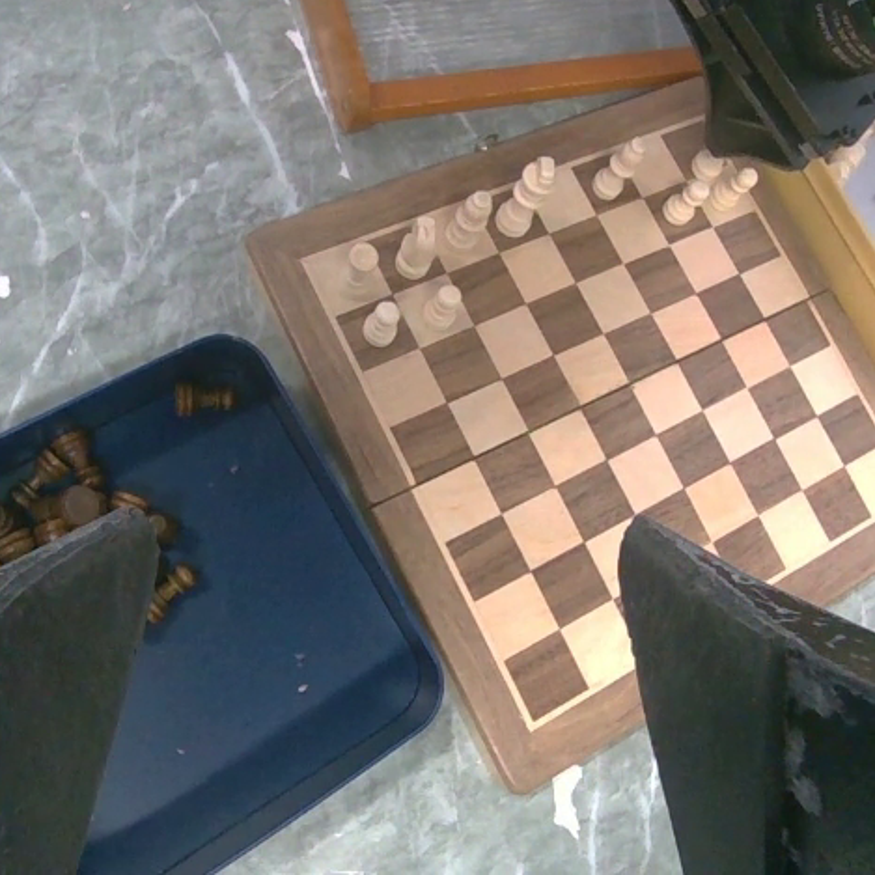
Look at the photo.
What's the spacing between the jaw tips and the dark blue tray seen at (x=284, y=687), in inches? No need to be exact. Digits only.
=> 9
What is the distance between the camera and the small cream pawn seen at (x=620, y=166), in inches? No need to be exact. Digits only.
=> 16
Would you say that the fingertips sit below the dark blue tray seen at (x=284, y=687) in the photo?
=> No
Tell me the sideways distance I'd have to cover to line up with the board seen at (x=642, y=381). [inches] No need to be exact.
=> right by 5
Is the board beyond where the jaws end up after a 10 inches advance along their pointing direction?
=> No
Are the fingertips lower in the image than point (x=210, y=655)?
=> No
